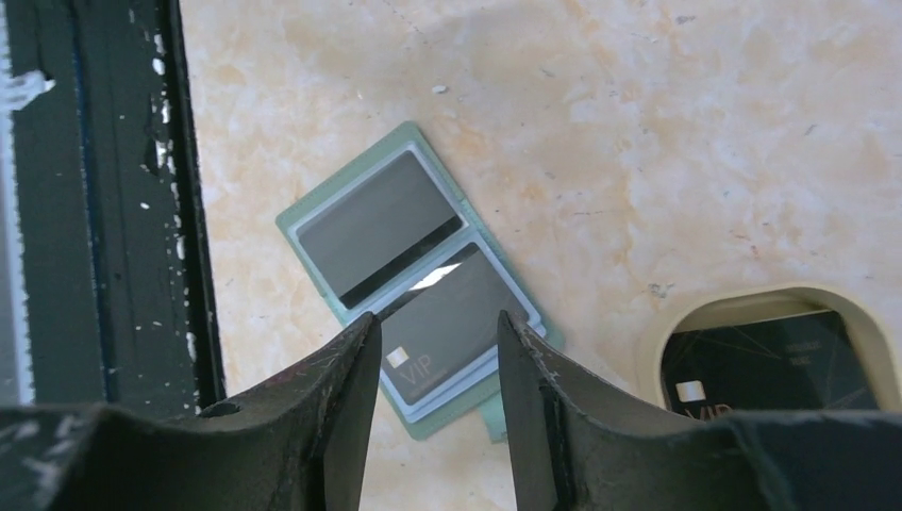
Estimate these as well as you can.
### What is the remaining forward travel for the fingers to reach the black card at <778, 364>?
1.9 centimetres

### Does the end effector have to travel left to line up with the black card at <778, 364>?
no

